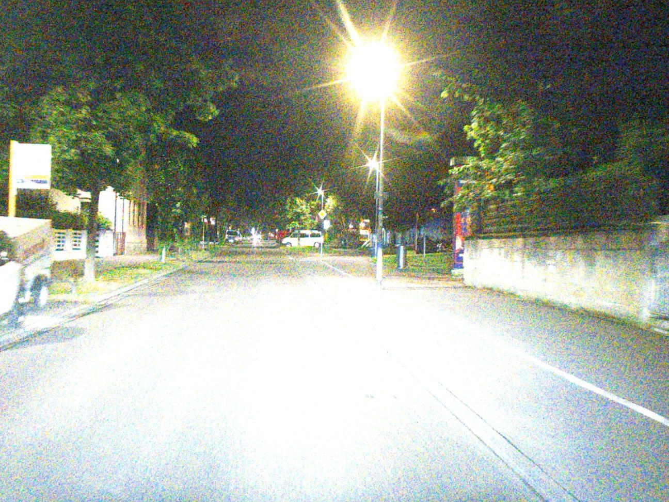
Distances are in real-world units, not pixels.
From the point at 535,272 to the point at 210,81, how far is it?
9.90 m

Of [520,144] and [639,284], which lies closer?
[639,284]

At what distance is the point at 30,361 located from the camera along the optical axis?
10020 mm

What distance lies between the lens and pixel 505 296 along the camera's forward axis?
20.7 meters

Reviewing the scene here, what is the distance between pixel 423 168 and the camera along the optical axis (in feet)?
242

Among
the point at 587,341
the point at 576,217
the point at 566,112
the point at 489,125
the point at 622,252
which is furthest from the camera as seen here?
the point at 489,125

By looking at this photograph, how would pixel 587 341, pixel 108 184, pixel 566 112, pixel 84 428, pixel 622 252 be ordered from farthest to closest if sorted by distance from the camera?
pixel 108 184, pixel 566 112, pixel 622 252, pixel 587 341, pixel 84 428

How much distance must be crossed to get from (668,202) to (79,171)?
1426 cm

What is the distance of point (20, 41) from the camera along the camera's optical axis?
64.9 feet

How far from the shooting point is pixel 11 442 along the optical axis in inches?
238

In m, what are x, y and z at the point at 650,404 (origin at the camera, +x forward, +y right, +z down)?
(7.72, 2.84, 1.31)

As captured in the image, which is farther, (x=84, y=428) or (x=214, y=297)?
(x=214, y=297)

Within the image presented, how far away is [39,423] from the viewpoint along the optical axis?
6777 mm

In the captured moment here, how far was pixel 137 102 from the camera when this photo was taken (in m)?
20.6

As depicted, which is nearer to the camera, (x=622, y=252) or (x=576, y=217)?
(x=622, y=252)

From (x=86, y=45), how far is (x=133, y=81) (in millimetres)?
3658

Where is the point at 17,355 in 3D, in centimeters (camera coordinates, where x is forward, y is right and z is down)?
(1039, -402, 127)

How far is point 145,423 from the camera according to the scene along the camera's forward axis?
272 inches

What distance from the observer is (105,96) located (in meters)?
22.3

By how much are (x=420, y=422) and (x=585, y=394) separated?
1.92 m

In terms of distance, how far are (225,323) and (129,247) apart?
131ft

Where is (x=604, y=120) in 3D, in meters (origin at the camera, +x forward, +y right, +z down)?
(18.06, 5.74, -2.66)

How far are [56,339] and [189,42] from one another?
37.2 feet
